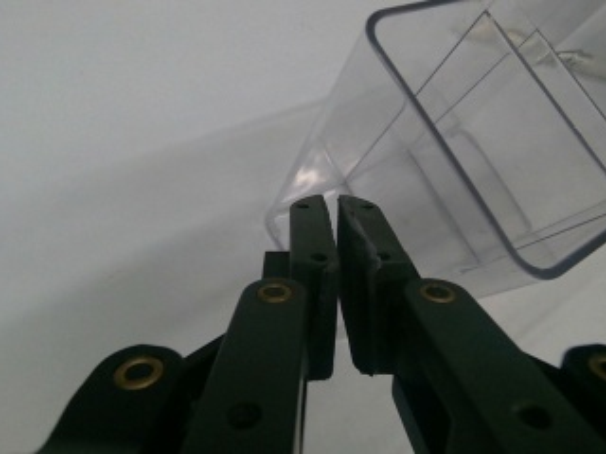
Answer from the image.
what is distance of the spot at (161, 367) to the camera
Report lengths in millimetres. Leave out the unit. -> 61
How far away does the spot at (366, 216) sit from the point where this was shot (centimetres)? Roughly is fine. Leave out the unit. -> 10
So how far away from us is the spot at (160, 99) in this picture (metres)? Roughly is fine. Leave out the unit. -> 0.18
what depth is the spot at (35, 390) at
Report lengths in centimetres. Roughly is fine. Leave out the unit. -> 13
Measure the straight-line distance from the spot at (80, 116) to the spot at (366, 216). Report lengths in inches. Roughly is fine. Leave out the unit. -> 5
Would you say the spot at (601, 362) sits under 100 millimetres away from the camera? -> yes
